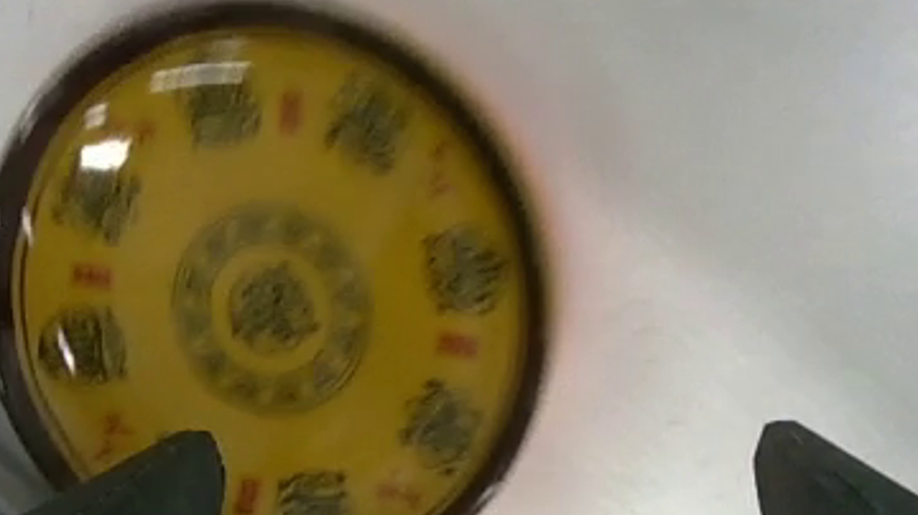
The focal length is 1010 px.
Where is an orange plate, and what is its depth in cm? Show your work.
Pixel: (258, 238)
Opposite edges: (19, 128), (513, 448)
Apparent size = √((513 - 19)² + (448 - 128)²) = 589 px
True size ≈ 15.0 cm
Distance = focal length · true size / apparent size = 1010 · 15.0 / 589 = 25.7 cm
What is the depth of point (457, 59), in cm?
25.7
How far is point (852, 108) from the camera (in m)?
0.243
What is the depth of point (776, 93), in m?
0.245
